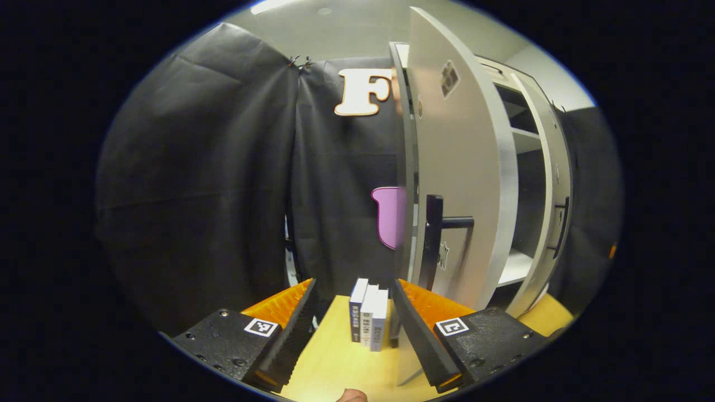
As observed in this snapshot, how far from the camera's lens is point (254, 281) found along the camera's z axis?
0.434 metres

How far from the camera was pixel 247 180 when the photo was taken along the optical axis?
427mm

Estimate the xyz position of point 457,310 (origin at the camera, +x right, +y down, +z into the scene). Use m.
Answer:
(0.063, 0.075, 0.078)

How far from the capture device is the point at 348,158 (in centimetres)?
68.7

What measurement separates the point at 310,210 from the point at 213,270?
0.444 m

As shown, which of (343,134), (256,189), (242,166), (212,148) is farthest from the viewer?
(343,134)

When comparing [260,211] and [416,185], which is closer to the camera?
[416,185]

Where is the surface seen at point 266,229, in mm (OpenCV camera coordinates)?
(-290, 93, 515)

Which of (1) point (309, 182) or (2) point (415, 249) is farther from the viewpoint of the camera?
(1) point (309, 182)

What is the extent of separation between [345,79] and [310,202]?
64.0 centimetres

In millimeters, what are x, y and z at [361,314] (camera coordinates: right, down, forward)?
(12, 340, 396)

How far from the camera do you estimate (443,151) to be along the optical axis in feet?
0.646

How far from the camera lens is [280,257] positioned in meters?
0.585

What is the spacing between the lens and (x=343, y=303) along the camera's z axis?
2.359ft

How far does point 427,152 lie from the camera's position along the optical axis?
25.6 centimetres

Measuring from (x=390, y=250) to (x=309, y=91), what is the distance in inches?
34.77

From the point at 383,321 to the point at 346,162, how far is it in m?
0.635

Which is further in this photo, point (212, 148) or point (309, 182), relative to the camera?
point (309, 182)

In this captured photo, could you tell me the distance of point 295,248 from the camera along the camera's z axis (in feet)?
2.210

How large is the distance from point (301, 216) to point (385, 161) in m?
0.408

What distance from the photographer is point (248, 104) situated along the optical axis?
1.246 feet

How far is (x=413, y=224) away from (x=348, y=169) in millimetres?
448

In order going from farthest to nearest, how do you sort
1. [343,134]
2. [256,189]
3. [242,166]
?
[343,134] > [256,189] > [242,166]
